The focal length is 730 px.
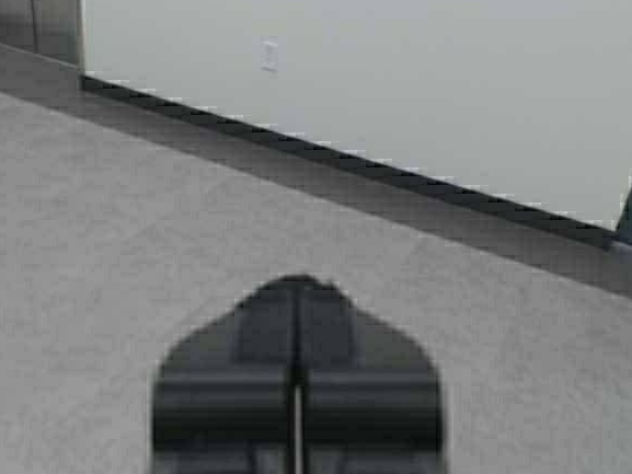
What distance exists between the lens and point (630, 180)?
2.373 m

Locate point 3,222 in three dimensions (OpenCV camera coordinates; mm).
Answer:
(-947, -43, 2200)

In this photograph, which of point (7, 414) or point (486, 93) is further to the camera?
point (486, 93)

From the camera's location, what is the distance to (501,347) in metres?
1.927

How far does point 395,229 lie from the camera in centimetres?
244.4

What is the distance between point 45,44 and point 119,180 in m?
1.439

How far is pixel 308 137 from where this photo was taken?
2.836 meters

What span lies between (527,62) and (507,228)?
560 millimetres

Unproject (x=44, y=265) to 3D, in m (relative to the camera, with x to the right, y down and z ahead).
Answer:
(-0.759, 0.080, 2.022)

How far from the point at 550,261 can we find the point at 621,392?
64.1 centimetres

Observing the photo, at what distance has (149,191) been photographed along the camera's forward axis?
8.181 feet

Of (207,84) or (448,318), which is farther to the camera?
(207,84)

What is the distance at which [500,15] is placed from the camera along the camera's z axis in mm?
2333

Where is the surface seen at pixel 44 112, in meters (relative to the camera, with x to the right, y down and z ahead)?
(-1.120, -0.516, 3.010)

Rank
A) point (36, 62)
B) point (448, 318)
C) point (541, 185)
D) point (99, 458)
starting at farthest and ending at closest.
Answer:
1. point (36, 62)
2. point (541, 185)
3. point (448, 318)
4. point (99, 458)

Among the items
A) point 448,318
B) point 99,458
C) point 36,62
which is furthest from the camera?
point 36,62

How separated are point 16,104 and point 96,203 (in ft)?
3.183

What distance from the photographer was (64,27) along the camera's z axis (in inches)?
137.50

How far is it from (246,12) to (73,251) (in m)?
1.167

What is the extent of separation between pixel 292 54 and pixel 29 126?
1.081 m

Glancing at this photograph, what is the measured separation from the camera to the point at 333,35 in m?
2.617

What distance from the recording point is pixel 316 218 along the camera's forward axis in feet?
8.038

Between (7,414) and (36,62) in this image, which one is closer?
(7,414)
